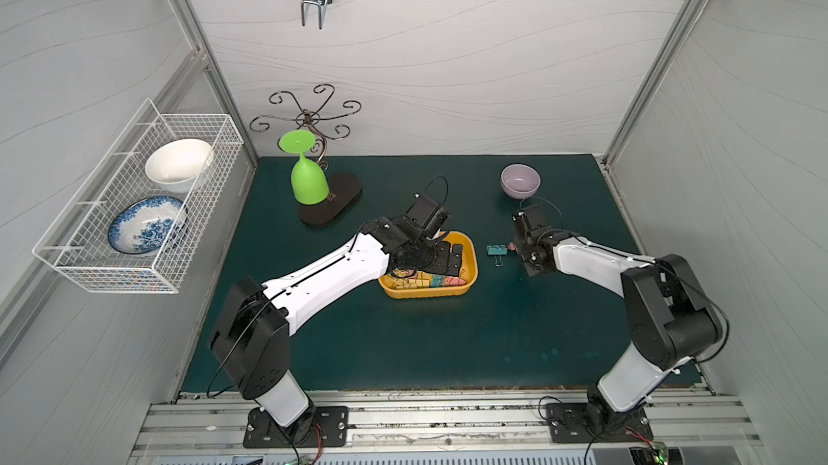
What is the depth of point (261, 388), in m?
0.45
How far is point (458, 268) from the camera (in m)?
0.73
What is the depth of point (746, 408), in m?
0.78
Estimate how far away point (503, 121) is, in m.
1.19
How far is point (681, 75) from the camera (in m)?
0.96
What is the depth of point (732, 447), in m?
0.73
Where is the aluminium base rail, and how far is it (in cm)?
(345, 420), 74.9 cm
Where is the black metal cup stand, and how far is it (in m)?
(343, 188), 1.139 m
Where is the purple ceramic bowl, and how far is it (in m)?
(519, 181), 1.147 m
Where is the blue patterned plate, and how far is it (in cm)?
(142, 225), 65.9 cm
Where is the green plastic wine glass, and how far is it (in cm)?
(310, 185), 87.0 cm
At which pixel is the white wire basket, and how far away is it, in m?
(146, 211), 0.658 m
